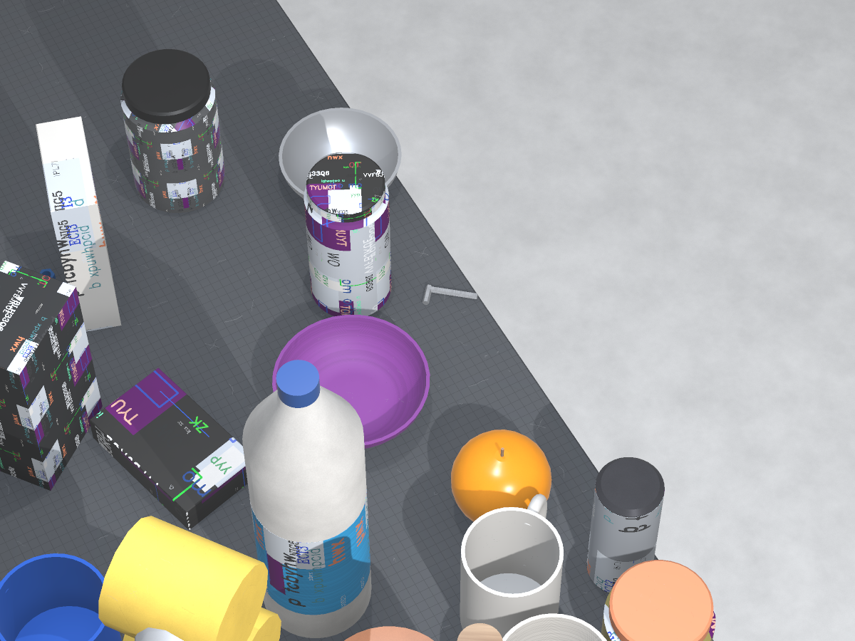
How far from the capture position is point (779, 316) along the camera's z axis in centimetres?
292.8

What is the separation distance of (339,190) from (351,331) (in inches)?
5.57

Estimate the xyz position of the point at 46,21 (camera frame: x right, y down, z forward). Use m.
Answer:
(-0.364, -0.287, 2.224)

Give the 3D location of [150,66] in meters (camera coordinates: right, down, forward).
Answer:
(-0.239, -0.219, 2.007)

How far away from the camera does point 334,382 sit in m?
1.983

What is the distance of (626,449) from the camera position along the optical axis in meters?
2.817

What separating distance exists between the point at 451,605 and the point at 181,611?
361mm

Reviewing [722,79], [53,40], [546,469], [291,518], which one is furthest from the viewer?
[722,79]

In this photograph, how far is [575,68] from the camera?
3163 mm

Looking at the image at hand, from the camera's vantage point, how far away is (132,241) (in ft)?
6.805

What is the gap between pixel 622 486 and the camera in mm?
1773

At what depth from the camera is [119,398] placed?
1.944m

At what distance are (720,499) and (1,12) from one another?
1.064 metres

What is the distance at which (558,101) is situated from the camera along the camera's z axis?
3.129 m

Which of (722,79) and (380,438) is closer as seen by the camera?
(380,438)

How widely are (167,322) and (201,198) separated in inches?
4.98

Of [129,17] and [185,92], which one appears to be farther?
[129,17]
